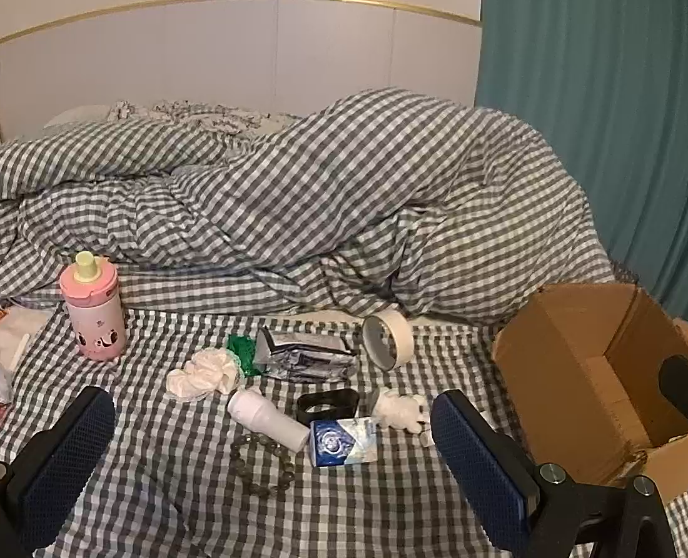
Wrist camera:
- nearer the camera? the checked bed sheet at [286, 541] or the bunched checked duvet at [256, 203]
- the checked bed sheet
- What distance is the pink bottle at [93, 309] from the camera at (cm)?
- about 42.2 cm
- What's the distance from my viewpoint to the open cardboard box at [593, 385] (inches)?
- about 13.1 in
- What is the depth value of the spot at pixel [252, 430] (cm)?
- about 41.0 cm
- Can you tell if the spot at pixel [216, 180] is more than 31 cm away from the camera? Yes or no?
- yes
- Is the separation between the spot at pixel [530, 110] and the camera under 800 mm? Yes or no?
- no
